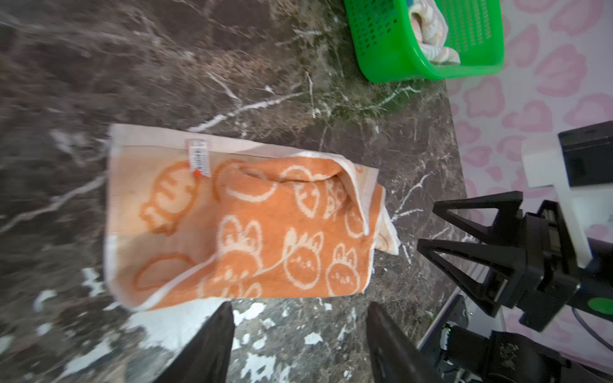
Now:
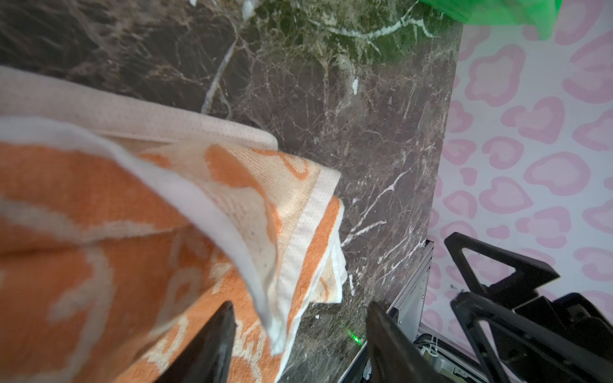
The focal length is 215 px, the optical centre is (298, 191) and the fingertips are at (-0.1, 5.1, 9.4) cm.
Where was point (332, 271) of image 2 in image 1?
[387, 231]
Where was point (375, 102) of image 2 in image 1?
[391, 134]
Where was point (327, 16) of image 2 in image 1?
[356, 104]
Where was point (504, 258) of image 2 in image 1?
[489, 204]
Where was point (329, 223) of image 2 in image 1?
[378, 196]
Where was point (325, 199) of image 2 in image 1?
[373, 181]
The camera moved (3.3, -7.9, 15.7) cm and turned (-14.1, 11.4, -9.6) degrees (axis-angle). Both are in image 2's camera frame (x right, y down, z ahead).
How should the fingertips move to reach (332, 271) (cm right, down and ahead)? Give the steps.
Same point in image 1: (387, 231)
Lens distortion: small
With the camera's turn undone = (387, 231) rotated by (14.1, -11.4, 9.6) degrees = (336, 187)
Parallax in y = 187 − 271 = -84 px
Pixels from centre = 187 − 191 = -4 px
Depth = (focal length × move down − pixels from centre × move ahead) / parallax = (215 × (-7.9) − (-4) × 15.7) / (-84) = (-1698.5 − (-62.8)) / (-84) = -1635.7 / (-84) = 19.5 cm
Right of the camera ≈ 3.1 cm
Down from the camera ≈ 6.8 cm
Offset = (right, down, depth) − fingertips = (3.1, 6.8, 19.5) − (-0.1, 5.1, 9.4) = (3.2, 1.7, 10.1) cm
Would the fingertips close on that exact spot? no
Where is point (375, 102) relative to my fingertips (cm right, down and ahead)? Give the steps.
Same point in image 1: (391, 134)
Lens distortion: small, but non-square pixels can throw off triangulation
Estimated depth ≈ 20.6 cm
Right of the camera ≈ 7.5 cm
Down from the camera ≈ -8.0 cm
Offset = (right, down, depth) − fingertips = (7.5, -8.0, 20.6) − (-0.1, 5.1, 9.4) = (7.6, -13.1, 11.2) cm
Would the fingertips close on that exact spot? no
